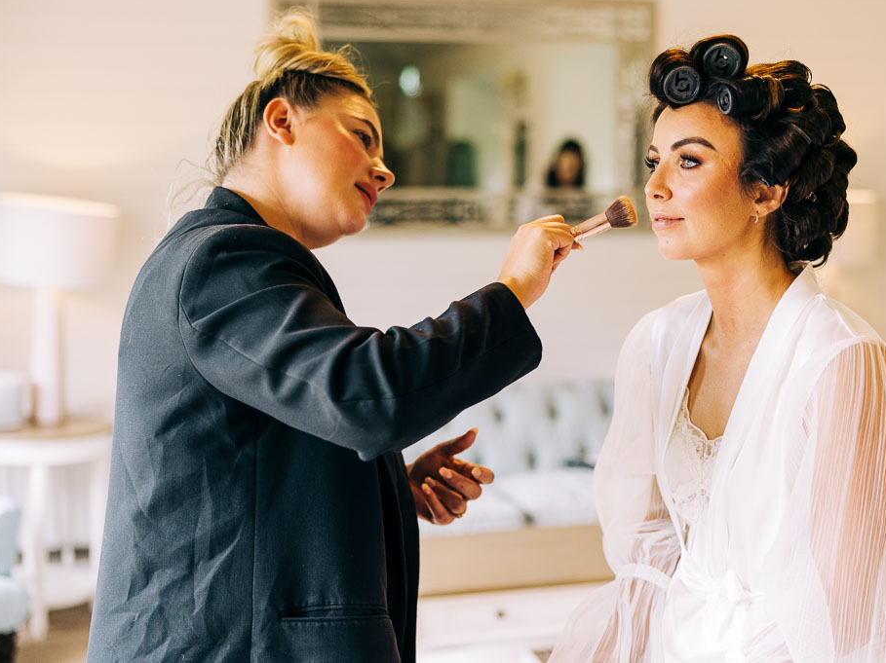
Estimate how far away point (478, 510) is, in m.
3.443
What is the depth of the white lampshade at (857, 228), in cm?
420.3
